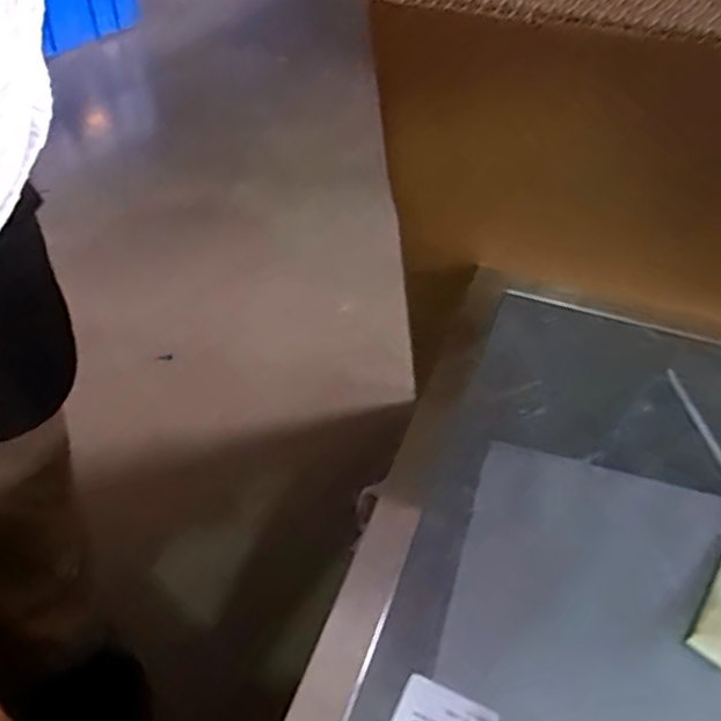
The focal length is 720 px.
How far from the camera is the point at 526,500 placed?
1.323 ft

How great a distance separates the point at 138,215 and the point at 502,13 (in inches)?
56.17

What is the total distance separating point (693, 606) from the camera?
1.181 ft

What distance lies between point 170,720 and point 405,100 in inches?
23.84

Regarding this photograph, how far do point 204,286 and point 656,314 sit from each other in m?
1.153

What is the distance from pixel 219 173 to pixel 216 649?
1.187 m

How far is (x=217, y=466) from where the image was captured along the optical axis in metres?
0.944

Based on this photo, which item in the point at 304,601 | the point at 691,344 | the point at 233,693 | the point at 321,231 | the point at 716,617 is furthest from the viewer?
the point at 321,231

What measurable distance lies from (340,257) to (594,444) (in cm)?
111.2

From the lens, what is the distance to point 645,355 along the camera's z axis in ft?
1.571

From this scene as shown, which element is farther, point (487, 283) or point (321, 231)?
point (321, 231)

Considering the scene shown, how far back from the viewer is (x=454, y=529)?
15.30 inches

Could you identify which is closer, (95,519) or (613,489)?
(613,489)

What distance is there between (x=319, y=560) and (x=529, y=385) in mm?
496

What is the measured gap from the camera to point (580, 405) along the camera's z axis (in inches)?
17.46

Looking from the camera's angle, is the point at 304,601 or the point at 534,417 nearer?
the point at 534,417

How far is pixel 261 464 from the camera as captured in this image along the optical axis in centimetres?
95.2

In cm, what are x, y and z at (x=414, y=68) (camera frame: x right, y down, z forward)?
(3.3, -17.8, 43.8)

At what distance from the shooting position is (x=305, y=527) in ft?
2.947

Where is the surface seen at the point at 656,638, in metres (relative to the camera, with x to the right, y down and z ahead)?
(0.141, 0.132, 0.351)

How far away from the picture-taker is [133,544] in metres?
0.852

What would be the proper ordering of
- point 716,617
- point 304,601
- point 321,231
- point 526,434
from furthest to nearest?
point 321,231, point 304,601, point 526,434, point 716,617

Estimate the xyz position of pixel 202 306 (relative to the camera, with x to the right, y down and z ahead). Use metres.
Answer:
(-0.330, -0.113, 1.500)
